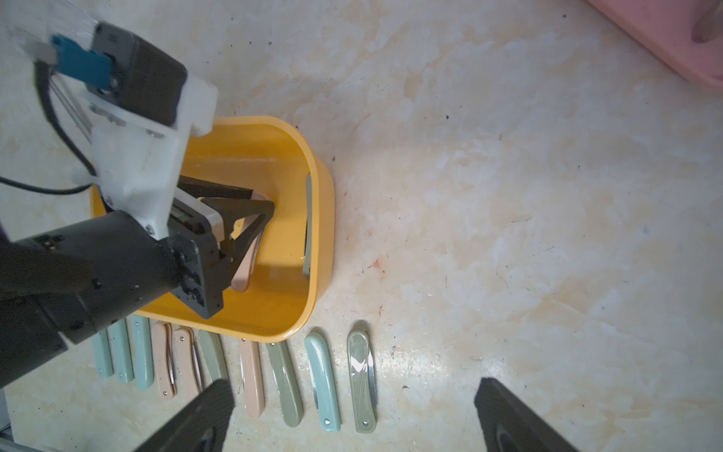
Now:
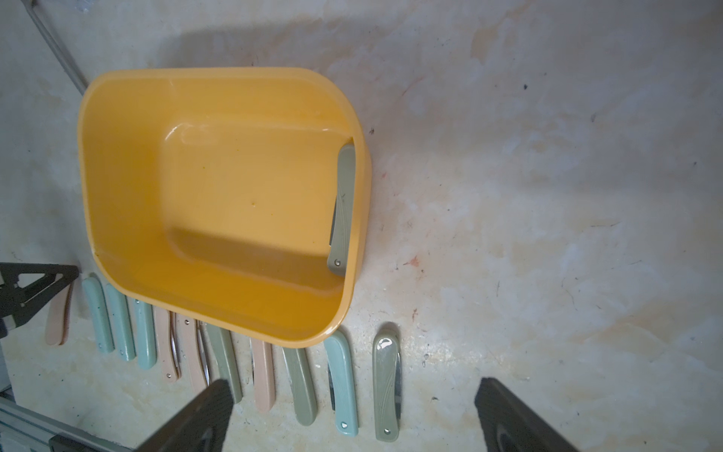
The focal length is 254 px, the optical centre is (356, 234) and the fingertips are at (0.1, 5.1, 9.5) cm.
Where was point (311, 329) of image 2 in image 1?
[287, 325]
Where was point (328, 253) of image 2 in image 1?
[303, 263]
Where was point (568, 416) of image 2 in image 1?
[517, 389]
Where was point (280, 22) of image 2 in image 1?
[256, 79]
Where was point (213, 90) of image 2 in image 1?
[202, 135]
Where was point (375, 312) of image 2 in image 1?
[347, 312]
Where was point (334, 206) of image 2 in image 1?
[306, 223]
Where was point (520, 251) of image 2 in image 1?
[460, 247]
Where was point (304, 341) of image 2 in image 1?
[282, 335]
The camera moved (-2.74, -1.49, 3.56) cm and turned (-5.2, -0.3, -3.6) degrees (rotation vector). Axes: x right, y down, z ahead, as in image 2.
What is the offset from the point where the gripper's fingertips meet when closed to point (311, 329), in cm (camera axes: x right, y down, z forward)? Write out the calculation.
Match in image 1: (287, 325)
Lens distortion: small
Without the rotation = (287, 325) rotated by (5.2, 0.3, 3.6) degrees = (286, 295)
Shift in y = 295 − 329 = -34 px
Pixels from centre = 295 − 234 = 61 px
Depth = (focal length × move down − pixels from centre × move ahead) / shift = (254 × (-1.49) − 61 × 3.56) / (-34) = (-378.46 − 217.16) / (-34) = -595.62 / (-34) = 17.5 cm
Right of the camera ≈ -3.1 cm
Down from the camera ≈ 6.1 cm
Offset = (right, down, depth) − fingertips = (-3.1, 6.1, 17.5) − (0.1, 5.1, 9.5) = (-3.2, 1.0, 8.0) cm
Between the fingers? no
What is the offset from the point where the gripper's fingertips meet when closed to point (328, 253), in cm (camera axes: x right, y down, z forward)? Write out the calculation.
Match in image 1: (303, 263)
Lens distortion: small
Without the rotation = (303, 263) rotated by (5.2, 0.3, 3.6) degrees = (304, 237)
Shift in x = 304 − 328 = -24 px
Pixels from centre = 304 − 356 = -52 px
Depth = (focal length × move right − pixels from centre × move ahead) / shift = (254 × (-2.74) − (-52) × 3.56) / (-24) = (-695.96 − (-185.12)) / (-24) = -510.84 / (-24) = 21.3 cm
Right of the camera = (x − centre x) × depth / focal length = (328 − 356) × 21.3 / 254 = -2.3 cm
Down from the camera = (y − centre y) × depth / focal length = (253 − 234) × 21.3 / 254 = 1.6 cm
Offset = (right, down, depth) − fingertips = (-2.3, 1.6, 21.3) − (0.1, 5.1, 9.5) = (-2.4, -3.5, 11.8) cm
Between the fingers? no
